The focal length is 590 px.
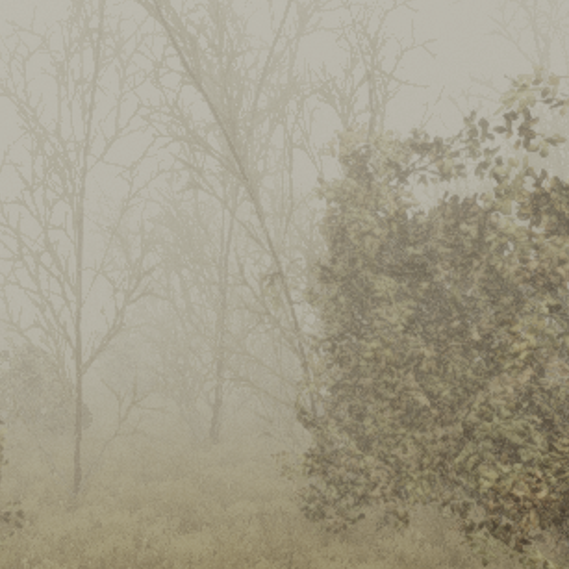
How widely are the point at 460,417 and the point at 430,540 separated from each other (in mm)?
2779

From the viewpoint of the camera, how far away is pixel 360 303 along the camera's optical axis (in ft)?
28.1

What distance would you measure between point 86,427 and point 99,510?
6.55 meters

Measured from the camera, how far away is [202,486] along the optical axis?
12.1m

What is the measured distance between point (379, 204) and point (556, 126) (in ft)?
40.9

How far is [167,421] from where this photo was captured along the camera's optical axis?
62.1ft

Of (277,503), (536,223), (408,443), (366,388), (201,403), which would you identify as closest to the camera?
(536,223)

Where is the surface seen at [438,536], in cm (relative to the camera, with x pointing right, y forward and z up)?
(236, 952, -397)

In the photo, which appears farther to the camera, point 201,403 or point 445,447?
point 201,403

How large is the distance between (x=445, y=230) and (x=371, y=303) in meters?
1.52

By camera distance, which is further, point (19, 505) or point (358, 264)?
point (19, 505)

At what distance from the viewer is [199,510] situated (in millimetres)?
9983

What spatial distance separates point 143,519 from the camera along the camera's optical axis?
31.9 ft

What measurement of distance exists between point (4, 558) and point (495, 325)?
6777mm

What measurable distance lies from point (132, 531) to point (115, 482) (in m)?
2.72

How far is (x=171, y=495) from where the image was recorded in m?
10.1

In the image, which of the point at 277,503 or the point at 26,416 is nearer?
the point at 277,503

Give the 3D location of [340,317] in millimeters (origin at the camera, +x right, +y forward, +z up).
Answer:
(759, 8656, -496)

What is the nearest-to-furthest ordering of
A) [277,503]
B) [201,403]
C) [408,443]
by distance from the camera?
[408,443], [277,503], [201,403]

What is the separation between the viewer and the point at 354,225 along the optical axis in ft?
27.1

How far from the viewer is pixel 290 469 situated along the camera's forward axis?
370 inches

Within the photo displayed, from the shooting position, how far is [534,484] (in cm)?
635

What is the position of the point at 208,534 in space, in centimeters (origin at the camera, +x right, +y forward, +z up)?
(-124, 926, -397)
